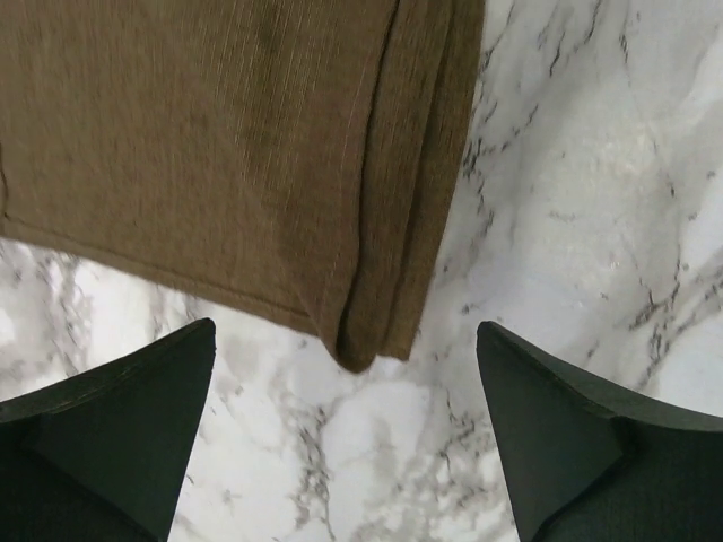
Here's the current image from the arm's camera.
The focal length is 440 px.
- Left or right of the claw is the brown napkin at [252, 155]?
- Left.
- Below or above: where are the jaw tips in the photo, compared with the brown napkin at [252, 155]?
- Below.
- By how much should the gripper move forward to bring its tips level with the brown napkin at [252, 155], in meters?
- 0.071 meters.
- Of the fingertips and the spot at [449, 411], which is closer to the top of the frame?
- The fingertips.
